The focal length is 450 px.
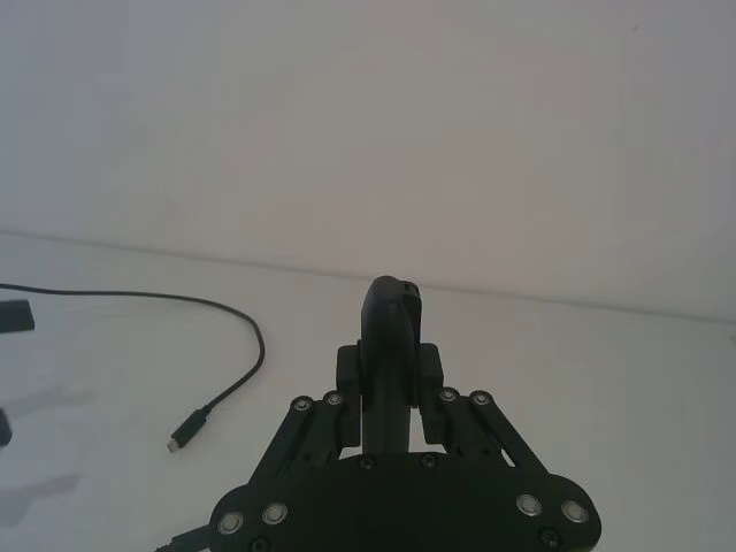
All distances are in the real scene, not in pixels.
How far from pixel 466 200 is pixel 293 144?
21.4 centimetres

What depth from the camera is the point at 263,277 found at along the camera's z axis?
565mm

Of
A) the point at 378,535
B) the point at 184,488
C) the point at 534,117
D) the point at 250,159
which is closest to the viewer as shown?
the point at 378,535

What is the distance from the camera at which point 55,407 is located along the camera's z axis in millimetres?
365

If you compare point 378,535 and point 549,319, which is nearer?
point 378,535

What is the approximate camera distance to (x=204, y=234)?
24.74 inches

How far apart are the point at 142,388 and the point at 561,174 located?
1.526 feet

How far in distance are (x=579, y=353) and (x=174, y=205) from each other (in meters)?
0.533

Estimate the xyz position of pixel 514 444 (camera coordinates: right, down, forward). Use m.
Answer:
(0.041, 0.048, 0.128)

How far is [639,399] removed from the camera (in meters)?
0.386

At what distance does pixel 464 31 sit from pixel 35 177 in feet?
2.023

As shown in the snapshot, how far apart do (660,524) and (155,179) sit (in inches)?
25.12

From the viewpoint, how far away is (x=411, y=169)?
52.2 cm

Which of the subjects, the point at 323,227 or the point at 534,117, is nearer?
the point at 534,117

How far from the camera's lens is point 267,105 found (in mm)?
522

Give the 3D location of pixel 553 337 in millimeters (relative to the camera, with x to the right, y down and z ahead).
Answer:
(187, 63, 459)

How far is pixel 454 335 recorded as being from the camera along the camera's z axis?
0.462m

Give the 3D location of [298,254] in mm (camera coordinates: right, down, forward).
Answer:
(-97, -29, 611)

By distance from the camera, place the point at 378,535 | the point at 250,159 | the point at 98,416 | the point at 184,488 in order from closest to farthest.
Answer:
the point at 378,535
the point at 184,488
the point at 98,416
the point at 250,159

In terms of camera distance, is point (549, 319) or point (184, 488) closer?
point (184, 488)

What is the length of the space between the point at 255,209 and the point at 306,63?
0.637 ft

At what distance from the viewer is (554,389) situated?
0.392 meters

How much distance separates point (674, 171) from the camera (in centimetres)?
46.1
